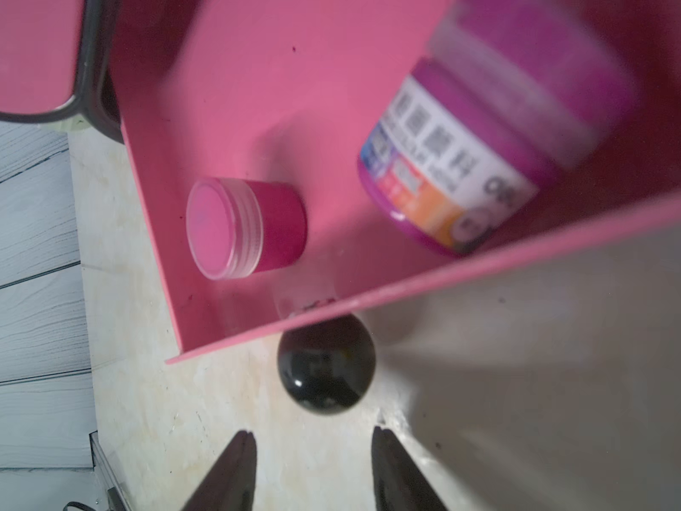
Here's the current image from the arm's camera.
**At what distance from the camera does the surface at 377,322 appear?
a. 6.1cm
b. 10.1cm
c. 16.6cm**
b

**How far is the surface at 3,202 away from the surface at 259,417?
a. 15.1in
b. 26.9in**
b

